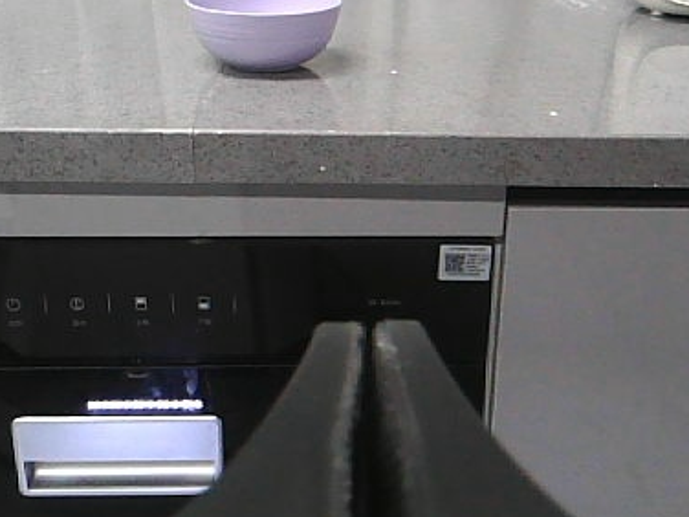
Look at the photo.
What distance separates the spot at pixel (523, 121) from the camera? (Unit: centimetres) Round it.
65
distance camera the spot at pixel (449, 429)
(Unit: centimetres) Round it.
9
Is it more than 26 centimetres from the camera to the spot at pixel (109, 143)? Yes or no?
yes
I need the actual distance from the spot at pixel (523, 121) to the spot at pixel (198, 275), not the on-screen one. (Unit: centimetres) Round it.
27
